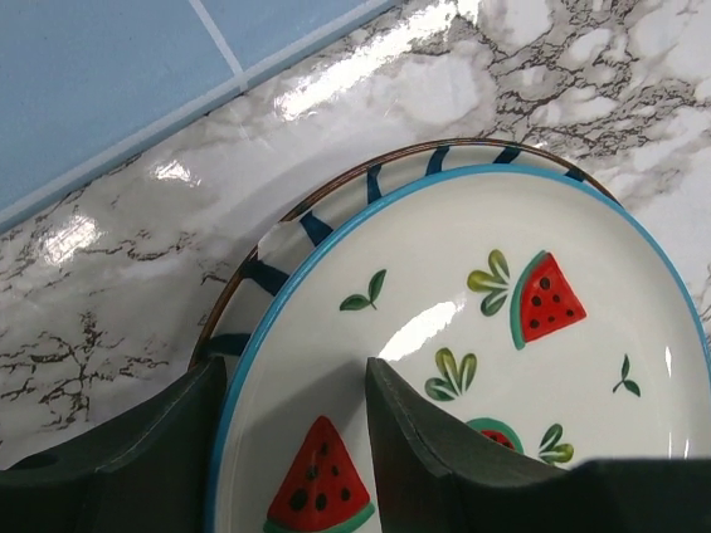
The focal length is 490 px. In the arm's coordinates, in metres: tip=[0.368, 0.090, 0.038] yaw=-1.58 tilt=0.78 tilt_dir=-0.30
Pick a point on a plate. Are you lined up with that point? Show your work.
Plate: at (507, 288)
Going straight down, the gripper lands at: (293, 369)
Offset right in the picture ≈ 0.074 m
Offset up in the picture ≈ 0.024 m
Picture right, in the arm's axes = (cos(yaw), sin(yaw)) = (cos(-1.58), sin(-1.58)) = (-0.009, -1.000)
Picture up, in the arm's axes = (-sin(yaw), cos(yaw)) = (1.000, -0.009)
Move = offset right · picture right + offset up · picture up = 0.074 · (-0.009, -1.000) + 0.024 · (1.000, -0.009) = (0.023, -0.074) m
Goal = tip + move = (0.368, 0.090) + (0.023, -0.074) = (0.391, 0.016) m
Distance to move = √(0.023² + (-0.074)²) = 0.077 m
Lined up (within 0.02 m)? 0.077 ≥ 0.02, so no
